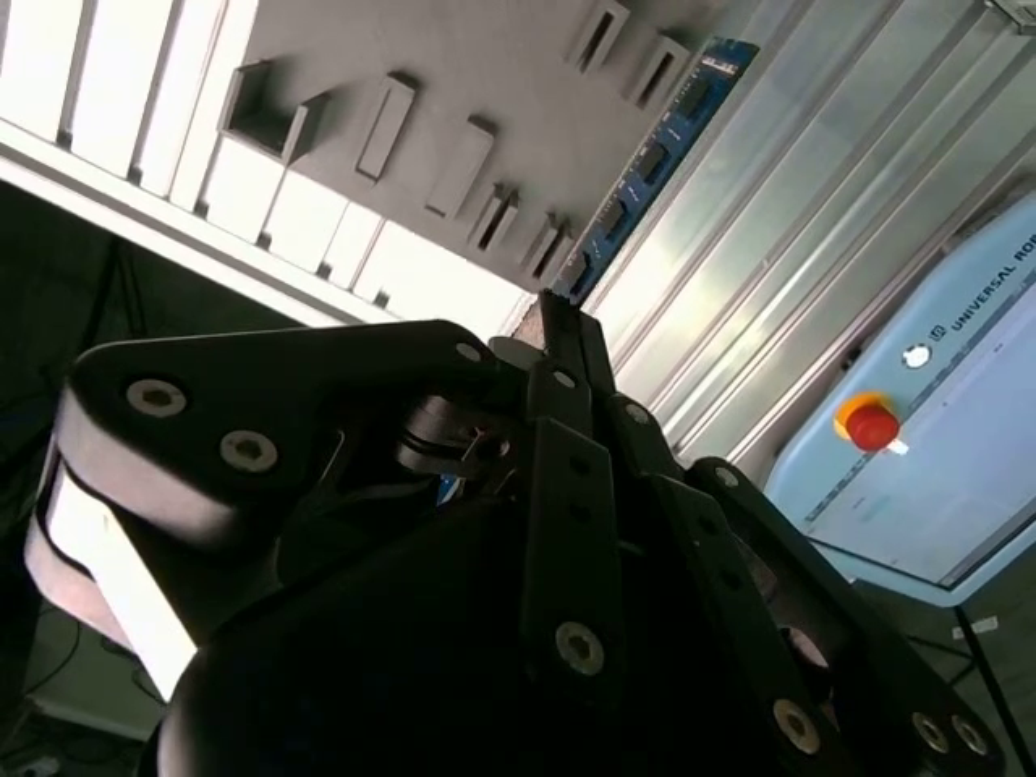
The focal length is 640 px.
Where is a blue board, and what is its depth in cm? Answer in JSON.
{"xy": [724, 60], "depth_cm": 16.3}
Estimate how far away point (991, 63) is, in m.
0.339
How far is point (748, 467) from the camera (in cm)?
47.5
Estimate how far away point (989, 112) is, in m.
0.351
